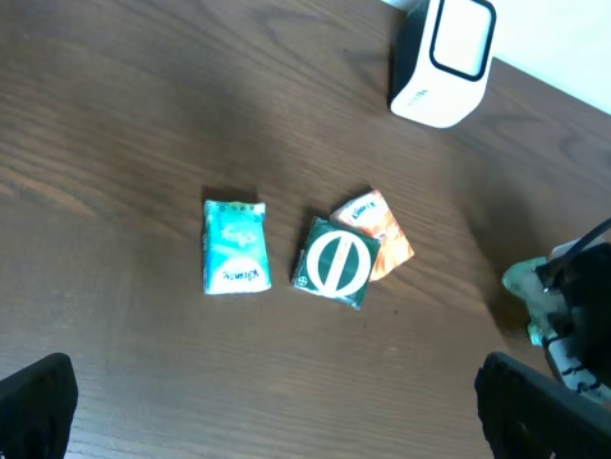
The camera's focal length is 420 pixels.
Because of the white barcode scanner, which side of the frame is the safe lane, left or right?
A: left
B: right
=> A
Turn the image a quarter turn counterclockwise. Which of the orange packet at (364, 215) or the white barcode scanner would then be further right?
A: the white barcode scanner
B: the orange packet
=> B
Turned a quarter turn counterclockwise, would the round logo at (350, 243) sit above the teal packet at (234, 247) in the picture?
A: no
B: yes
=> B
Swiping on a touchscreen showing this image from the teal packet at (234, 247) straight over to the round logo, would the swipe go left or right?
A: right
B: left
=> A
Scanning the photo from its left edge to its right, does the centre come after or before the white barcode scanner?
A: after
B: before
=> B
